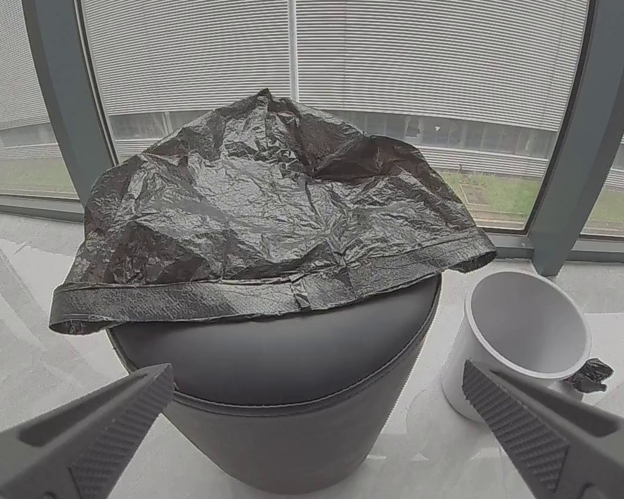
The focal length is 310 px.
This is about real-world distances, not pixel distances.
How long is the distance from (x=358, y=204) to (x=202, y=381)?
188 millimetres

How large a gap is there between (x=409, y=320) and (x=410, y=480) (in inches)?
18.02

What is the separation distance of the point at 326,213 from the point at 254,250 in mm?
73

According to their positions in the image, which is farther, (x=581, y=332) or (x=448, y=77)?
(x=448, y=77)

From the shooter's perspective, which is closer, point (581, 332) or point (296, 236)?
point (296, 236)

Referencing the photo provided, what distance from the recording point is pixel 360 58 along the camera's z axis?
2.165 ft

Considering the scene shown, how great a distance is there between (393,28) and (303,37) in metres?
0.217

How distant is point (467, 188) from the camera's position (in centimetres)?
84.3

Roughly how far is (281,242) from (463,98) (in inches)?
28.00

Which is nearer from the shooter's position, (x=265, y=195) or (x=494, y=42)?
(x=265, y=195)

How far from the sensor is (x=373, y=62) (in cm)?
66.2

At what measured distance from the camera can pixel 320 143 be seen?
312 millimetres

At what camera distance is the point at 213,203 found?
26.2cm

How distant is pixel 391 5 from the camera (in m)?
0.566

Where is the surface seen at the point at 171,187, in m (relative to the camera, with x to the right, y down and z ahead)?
(-0.130, -0.055, 0.268)

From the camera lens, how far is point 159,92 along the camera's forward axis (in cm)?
77.1

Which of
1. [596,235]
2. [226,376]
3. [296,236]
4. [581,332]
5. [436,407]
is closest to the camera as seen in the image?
[226,376]

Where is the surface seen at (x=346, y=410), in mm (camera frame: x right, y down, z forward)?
(24, 113, 207)

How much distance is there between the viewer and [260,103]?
0.349 m

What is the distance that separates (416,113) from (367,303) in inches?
27.15

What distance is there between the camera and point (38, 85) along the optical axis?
0.775m

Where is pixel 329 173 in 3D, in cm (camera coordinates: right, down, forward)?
(1.8, -7.8, 31.2)

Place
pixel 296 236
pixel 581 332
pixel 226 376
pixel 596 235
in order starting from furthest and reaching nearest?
pixel 596 235 > pixel 581 332 > pixel 296 236 > pixel 226 376
